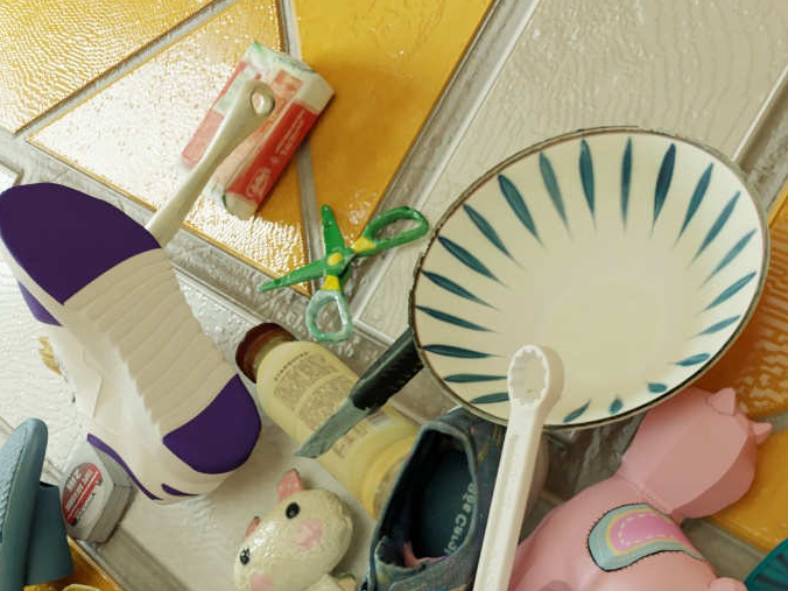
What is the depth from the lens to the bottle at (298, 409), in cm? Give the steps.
Edge pixels: (246, 332), (397, 478)
Physical span across the view ≈ 12.6 cm
Apparent span = √((397 - 246)² + (478 - 332)²) = 210 px
Focal length ≈ 1070 px
Distance = focal length · physical span / apparent span = 1070 · 12.6 / 210 = 64.2 cm
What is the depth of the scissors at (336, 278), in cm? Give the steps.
Edge pixels: (415, 209), (314, 340)
Physical span across the view ≈ 10.7 cm
Apparent span = √((415 - 314)² + (340 - 209)²) = 165 px
Distance = focal length · physical span / apparent span = 1070 · 10.7 / 165 = 69.4 cm
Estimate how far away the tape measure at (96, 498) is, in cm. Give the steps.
Edge pixels: (113, 459), (69, 537)
Physical span across the view ≈ 6.5 cm
Apparent span = √((113 - 69)² + (537 - 459)²) = 90 px
Distance = focal length · physical span / apparent span = 1070 · 6.5 / 90 = 77.3 cm
